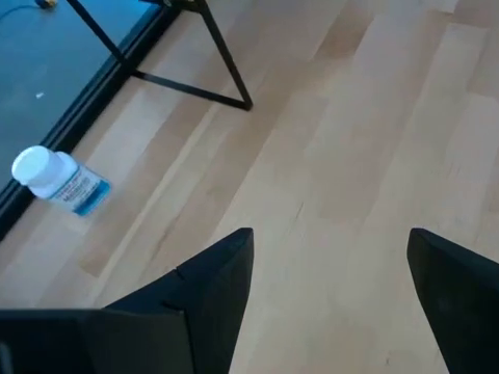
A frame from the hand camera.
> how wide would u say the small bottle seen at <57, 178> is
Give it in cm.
4.8
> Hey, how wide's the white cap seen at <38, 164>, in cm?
4.0
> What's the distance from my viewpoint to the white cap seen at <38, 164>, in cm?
32.7
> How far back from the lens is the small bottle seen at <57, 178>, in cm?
33.9
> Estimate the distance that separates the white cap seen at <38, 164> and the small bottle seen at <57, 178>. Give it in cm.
2.0
